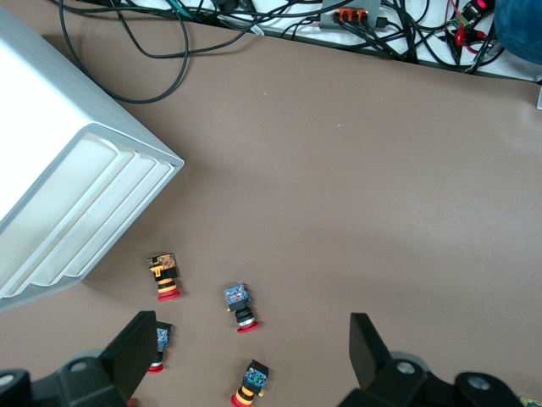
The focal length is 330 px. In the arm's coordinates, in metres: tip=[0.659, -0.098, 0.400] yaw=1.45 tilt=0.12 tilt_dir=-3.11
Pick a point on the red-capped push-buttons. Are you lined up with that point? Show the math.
Red-capped push-buttons: pixel (239, 306)
Going straight down, the gripper lands at: (273, 249)
Gap right in the image ≈ -0.058 m
Gap up in the image ≈ -0.090 m
Image right, in the arm's axes = (cos(yaw), sin(yaw)) = (cos(1.45), sin(1.45)) = (0.121, 0.993)
Image up, in the arm's axes = (-sin(yaw), cos(yaw)) = (-0.993, 0.121)
Move = gap right * image right + gap up * image up = -0.058 * (0.121, 0.993) + (-0.090) * (-0.993, 0.121) = (0.082, -0.068) m
New position = tip + move = (0.659, -0.098) + (0.082, -0.068) = (0.741, -0.166) m
Length of the move = sqrt(0.082^2 + (-0.068)^2) = 0.107 m
Lined up (within 0.02 m)? 0.107 >= 0.02, so no
